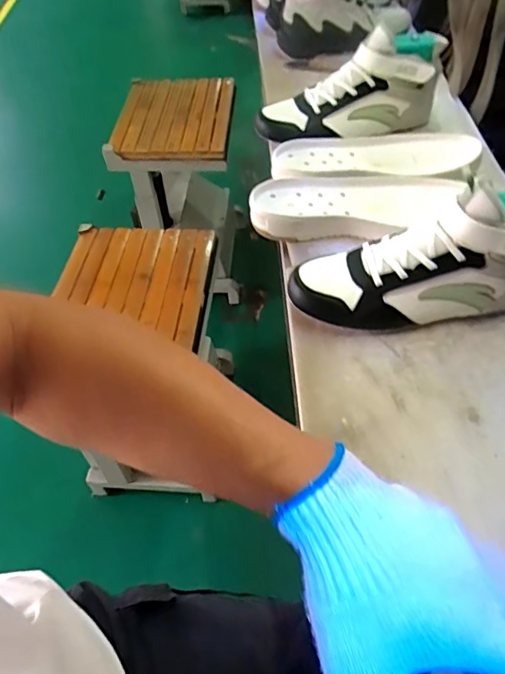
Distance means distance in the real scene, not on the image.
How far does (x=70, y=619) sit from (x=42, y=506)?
2.858 ft

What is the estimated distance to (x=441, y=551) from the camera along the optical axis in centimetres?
27.6

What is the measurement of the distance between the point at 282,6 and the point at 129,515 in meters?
1.094

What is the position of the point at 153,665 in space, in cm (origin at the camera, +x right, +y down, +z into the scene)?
(-8.7, 28.9, 46.6)

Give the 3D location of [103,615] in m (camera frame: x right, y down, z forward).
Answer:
(-0.137, 0.255, 0.485)

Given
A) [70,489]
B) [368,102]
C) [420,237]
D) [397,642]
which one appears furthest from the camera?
[70,489]

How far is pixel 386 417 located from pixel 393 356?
75 mm

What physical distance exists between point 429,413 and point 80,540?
0.993 m

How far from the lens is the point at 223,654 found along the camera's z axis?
48.5 cm

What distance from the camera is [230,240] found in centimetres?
165.6

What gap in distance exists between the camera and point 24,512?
4.063ft

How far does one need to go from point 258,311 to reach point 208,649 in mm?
1161

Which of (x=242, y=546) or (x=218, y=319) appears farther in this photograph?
(x=218, y=319)

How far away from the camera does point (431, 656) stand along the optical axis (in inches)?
10.08

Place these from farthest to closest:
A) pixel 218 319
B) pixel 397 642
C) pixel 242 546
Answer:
1. pixel 218 319
2. pixel 242 546
3. pixel 397 642

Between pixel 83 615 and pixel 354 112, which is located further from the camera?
pixel 354 112

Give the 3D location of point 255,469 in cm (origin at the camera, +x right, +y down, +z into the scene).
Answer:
(0.2, 7.2, 28.6)

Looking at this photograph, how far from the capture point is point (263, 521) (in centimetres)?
112.6

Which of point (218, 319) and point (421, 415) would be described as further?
point (218, 319)

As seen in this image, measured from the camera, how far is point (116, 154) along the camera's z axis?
49.59 inches

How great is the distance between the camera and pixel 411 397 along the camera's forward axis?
49.2cm

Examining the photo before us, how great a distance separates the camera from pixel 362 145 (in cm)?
72.0

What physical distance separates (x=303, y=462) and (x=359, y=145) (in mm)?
560
